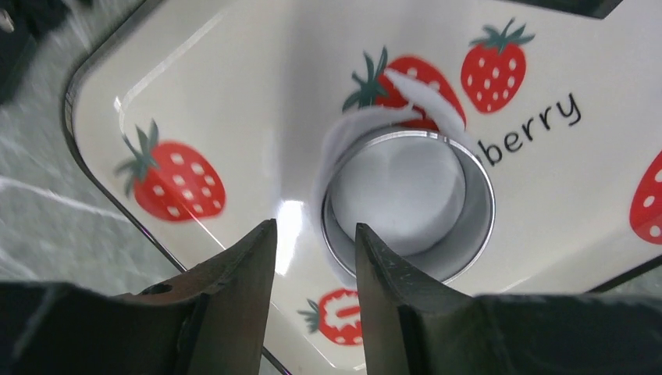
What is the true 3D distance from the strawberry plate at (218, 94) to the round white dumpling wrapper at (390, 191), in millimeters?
106 millimeters
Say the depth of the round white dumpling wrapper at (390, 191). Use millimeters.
186 millimeters
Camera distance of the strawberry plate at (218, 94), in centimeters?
18 centimeters
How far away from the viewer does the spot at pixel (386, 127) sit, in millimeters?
176 millimeters
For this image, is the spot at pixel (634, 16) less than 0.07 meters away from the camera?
No
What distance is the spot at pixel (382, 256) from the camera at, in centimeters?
10 centimeters
